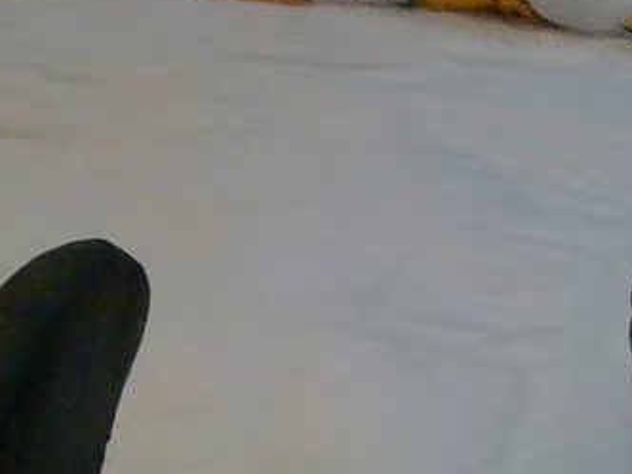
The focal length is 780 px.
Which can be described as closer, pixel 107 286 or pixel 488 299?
pixel 107 286

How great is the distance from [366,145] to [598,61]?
0.817 ft

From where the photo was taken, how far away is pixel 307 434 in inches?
15.26

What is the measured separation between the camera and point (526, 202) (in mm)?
531

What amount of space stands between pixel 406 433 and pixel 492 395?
50 millimetres

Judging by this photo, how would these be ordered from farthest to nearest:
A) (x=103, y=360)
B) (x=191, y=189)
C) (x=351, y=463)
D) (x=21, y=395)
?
1. (x=191, y=189)
2. (x=351, y=463)
3. (x=103, y=360)
4. (x=21, y=395)

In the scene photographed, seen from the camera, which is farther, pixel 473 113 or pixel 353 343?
pixel 473 113

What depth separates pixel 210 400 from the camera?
1.353 ft

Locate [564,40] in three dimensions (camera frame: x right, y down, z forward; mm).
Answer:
(243, -192, 757)

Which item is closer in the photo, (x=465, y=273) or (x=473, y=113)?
(x=465, y=273)

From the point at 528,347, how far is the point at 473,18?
0.511m

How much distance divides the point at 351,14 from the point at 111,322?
2.795ft

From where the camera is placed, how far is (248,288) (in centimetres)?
48.6

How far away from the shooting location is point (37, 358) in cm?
7.1

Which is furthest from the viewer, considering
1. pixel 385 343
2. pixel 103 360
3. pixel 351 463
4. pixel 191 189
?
pixel 191 189

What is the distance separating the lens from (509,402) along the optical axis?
393mm

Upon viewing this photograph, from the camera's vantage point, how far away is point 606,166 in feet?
1.825

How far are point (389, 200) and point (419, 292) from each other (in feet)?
0.348

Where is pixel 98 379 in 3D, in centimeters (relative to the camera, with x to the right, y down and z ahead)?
(-2.4, 1.5, 8.5)

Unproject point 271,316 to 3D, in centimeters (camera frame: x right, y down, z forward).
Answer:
(-2.7, 4.7, 46.1)

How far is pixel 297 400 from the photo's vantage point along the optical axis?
407mm

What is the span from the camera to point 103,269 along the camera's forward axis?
3.67 inches

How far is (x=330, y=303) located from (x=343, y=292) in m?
0.013
